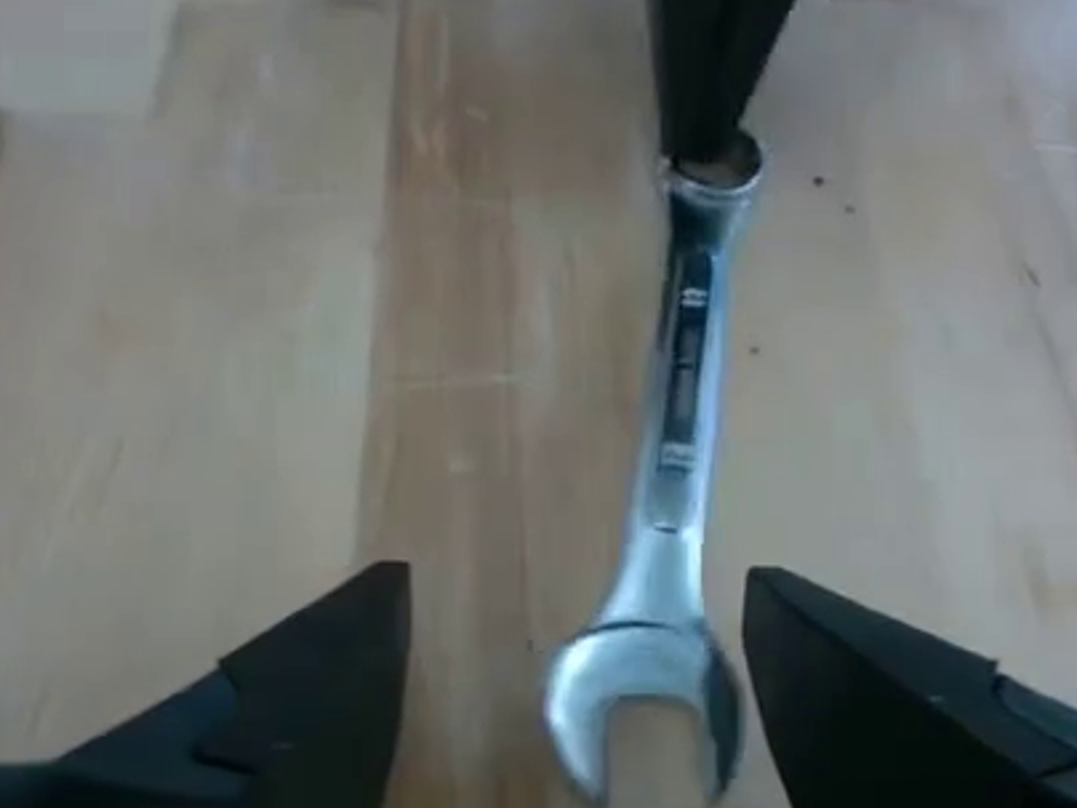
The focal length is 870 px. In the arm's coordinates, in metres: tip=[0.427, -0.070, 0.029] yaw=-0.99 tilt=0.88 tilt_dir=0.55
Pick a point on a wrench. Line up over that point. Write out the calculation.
Wrench: at (673, 502)
Spot straight below the gripper: (565, 651)
Offset right in the image ≈ 0.018 m
Offset up in the image ≈ 0.023 m
Image right, in the arm's axes = (cos(yaw), sin(yaw)) = (cos(-0.99), sin(-0.99)) = (0.549, -0.836)
Image up, in the arm's axes = (-sin(yaw), cos(yaw)) = (0.836, 0.549)
Move = offset right × image right + offset up × image up = 0.018 × (0.549, -0.836) + 0.023 × (0.836, 0.549) = (0.029, -0.002) m
Goal = tip + move = (0.427, -0.070) + (0.029, -0.002) = (0.456, -0.072) m
Distance to move = √(0.029² + (-0.002)²) = 0.029 m
Lined up before moving (within 0.02 m)? 0.029 ≥ 0.02, so no
